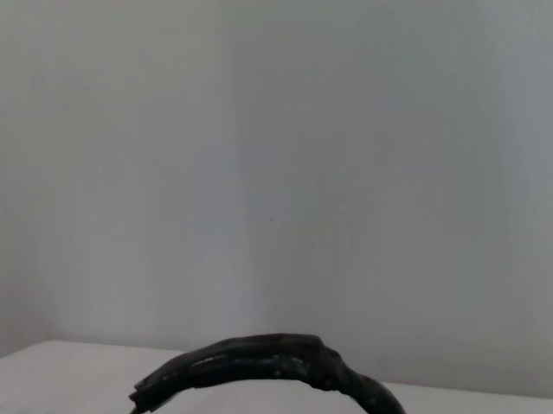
range the surface at (x=370, y=122) to the surface at (x=256, y=176) = 139 mm
camera range to the surface at (x=370, y=262) = 491 mm
direct distance the surface at (x=466, y=179)–the surface at (x=51, y=280) = 630 mm
farther from camera (the surface at (x=41, y=175) vs the surface at (x=466, y=179)) = The surface at (x=41, y=175)
further back: the surface at (x=370, y=122) or the surface at (x=256, y=176) = The surface at (x=256, y=176)
the surface at (x=51, y=280) depth value = 797 mm
the surface at (x=439, y=193) distance to camera = 442 mm
